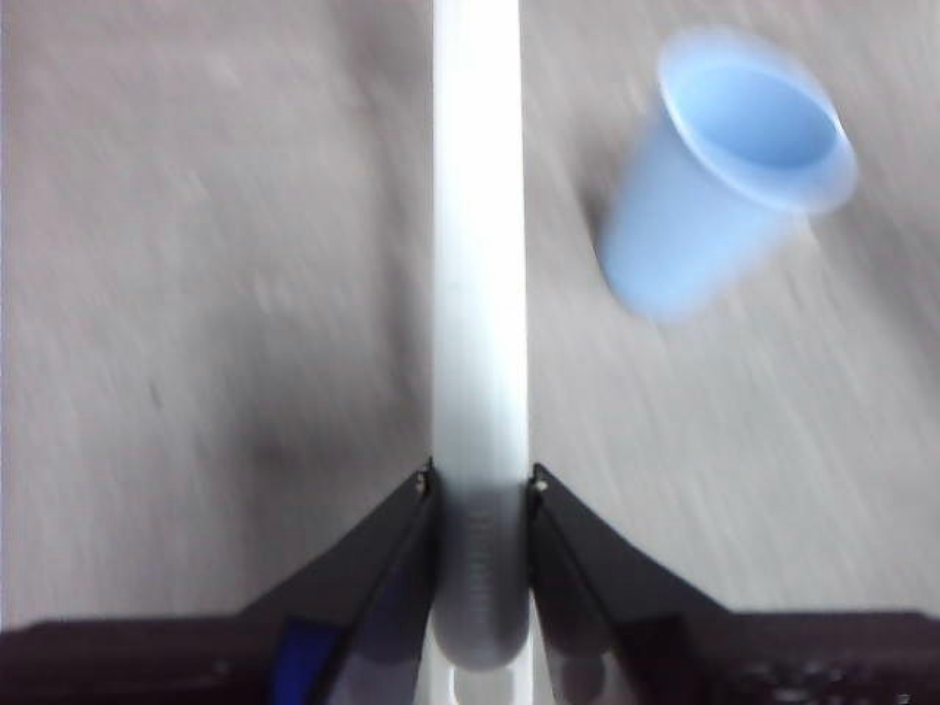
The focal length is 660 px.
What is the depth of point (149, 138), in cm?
34.1
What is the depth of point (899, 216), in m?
0.443
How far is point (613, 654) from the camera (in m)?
0.078
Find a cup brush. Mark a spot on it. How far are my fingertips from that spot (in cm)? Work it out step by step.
Where the fingertips would meet: at (480, 488), depth ≈ 13.3 cm
Cup brush: at (479, 293), depth ≈ 11.6 cm
Ahead = object depth - fingertip depth = 11.6 - 13.3 = -1.7 cm
Right of the fingertips ≈ 0.0 cm
Down from the fingertips ≈ -3.7 cm
Distance = √(ahead² + right² + down²) = √((-1.7)² + 0.0² + (-3.7)²) = 4.1 cm
